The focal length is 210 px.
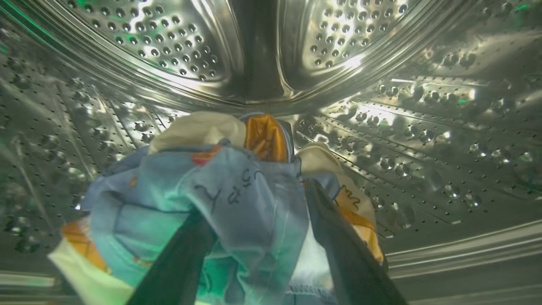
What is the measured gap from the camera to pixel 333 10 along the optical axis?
22.0 centimetres
